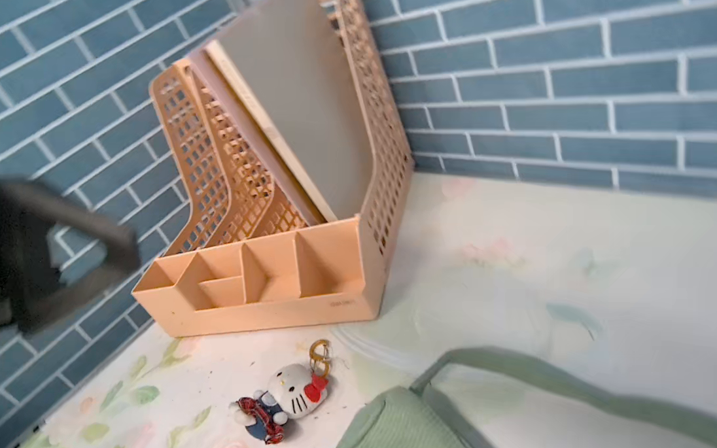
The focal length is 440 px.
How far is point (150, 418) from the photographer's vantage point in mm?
512

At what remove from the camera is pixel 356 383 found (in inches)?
17.66

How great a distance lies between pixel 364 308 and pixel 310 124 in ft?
0.68

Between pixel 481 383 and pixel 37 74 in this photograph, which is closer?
pixel 481 383

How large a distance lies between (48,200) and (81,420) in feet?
1.73

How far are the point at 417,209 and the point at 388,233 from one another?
0.08 metres

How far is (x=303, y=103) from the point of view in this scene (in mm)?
513

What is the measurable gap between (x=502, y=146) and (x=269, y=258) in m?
0.35

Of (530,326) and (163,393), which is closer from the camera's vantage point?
(530,326)

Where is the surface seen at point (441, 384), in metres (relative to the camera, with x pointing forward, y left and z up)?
(0.415, -0.075, -0.140)

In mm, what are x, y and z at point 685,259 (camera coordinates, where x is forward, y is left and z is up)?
(432, -298, -32)

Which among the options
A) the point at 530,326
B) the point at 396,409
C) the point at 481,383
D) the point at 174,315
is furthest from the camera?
the point at 174,315

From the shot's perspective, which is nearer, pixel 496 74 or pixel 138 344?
pixel 496 74

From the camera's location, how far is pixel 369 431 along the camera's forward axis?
0.37 metres

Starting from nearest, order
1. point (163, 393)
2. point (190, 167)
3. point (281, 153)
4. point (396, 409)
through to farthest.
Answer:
point (396, 409) → point (281, 153) → point (163, 393) → point (190, 167)

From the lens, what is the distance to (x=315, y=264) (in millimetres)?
537

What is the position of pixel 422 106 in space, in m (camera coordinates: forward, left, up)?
(0.671, -0.092, 0.162)

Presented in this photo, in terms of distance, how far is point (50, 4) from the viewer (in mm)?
588

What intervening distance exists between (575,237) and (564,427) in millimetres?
211

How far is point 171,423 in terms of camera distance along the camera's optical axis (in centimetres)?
49.5

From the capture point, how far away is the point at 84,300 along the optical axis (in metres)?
0.17

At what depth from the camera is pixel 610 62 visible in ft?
1.58

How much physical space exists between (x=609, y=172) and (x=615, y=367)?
25.8cm
